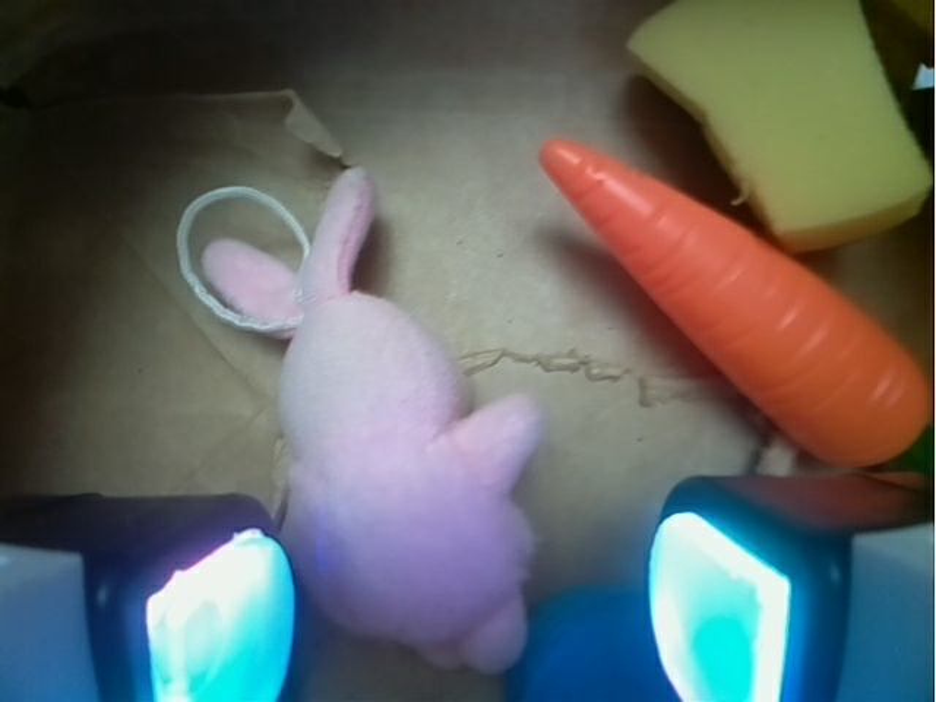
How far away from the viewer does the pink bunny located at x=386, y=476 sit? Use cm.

Roughly 7.9 cm

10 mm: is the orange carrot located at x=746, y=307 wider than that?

Yep

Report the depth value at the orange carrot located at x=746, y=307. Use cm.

Roughly 8.7 cm

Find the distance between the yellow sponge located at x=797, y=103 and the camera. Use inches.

Roughly 3.0 in

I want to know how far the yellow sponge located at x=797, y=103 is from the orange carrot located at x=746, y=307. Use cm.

Roughly 3.7 cm

